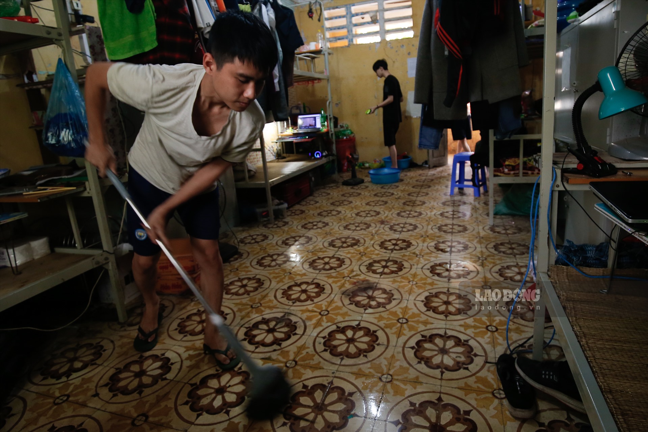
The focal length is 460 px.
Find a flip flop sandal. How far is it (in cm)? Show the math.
Pixel: (145, 336)
Endpoints: (137, 350), (162, 314)
Apparent size = sqrt((162 - 137)^2 + (350 - 314)^2) = 44 px
Real size ≈ 18.9 cm
Depth = focal length * real size / apparent size = 460 * 18.9 / 44 = 197.6 cm
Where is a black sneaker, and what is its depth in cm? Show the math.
Pixel: (551, 380)
Endpoints: (518, 357), (584, 405)
Apparent size = sqrt((584 - 518)^2 + (405 - 357)^2) = 82 px
Real size ≈ 26.3 cm
Depth = focal length * real size / apparent size = 460 * 26.3 / 82 = 147.5 cm
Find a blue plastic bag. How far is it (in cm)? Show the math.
Pixel: (64, 116)
Endpoints: (59, 58), (67, 155)
Apparent size = sqrt((67 - 59)^2 + (155 - 58)^2) = 97 px
Real size ≈ 42.1 cm
Depth = focal length * real size / apparent size = 460 * 42.1 / 97 = 199.6 cm
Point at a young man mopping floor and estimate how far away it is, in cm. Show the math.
Pixel: (184, 152)
Endpoints: (150, 348), (220, 14)
Apparent size = sqrt((220 - 150)^2 + (348 - 14)^2) = 341 px
Real size ≈ 116.4 cm
Depth = focal length * real size / apparent size = 460 * 116.4 / 341 = 157.0 cm
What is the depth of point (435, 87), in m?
2.452
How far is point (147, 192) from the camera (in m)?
1.750
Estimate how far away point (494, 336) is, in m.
1.873
